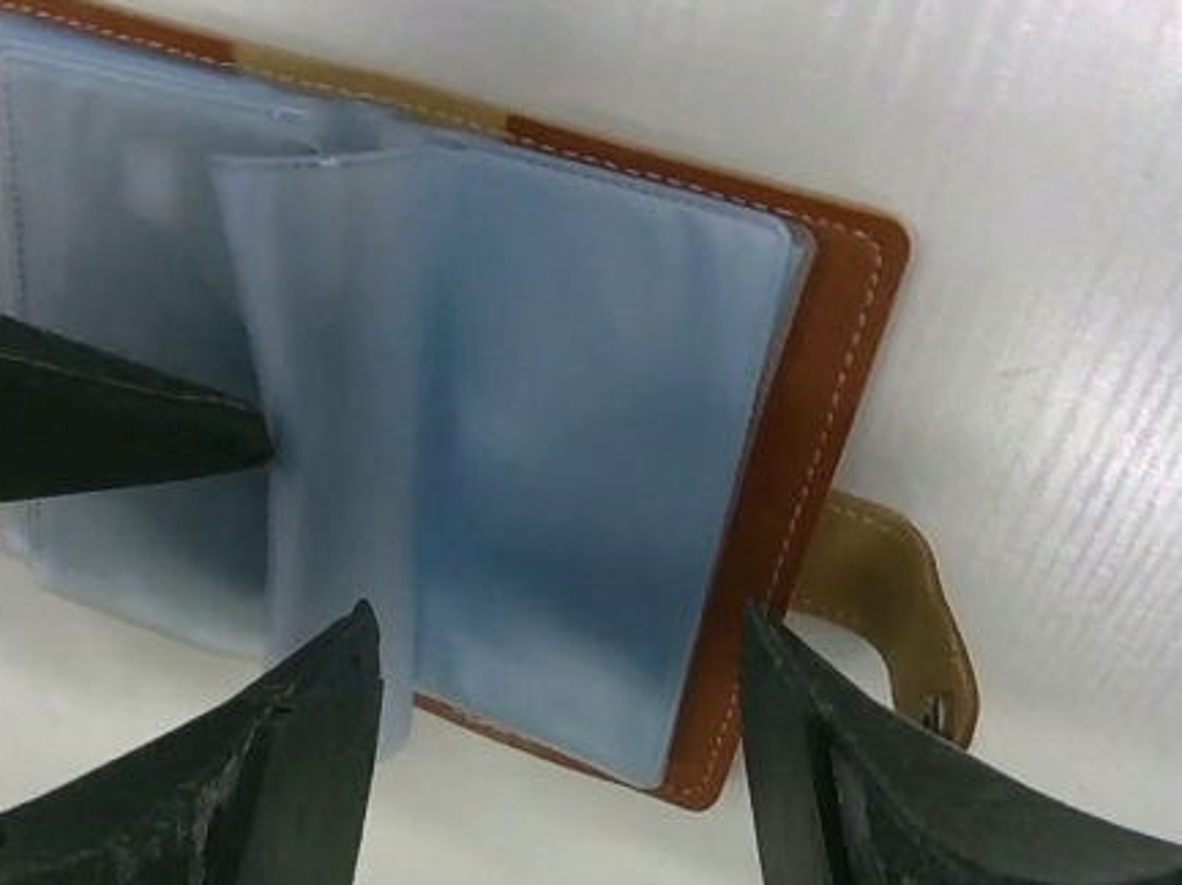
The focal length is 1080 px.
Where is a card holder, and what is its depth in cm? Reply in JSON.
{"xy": [621, 482], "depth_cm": 15.7}
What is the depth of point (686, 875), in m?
0.200
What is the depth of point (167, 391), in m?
0.149
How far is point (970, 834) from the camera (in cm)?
7.5
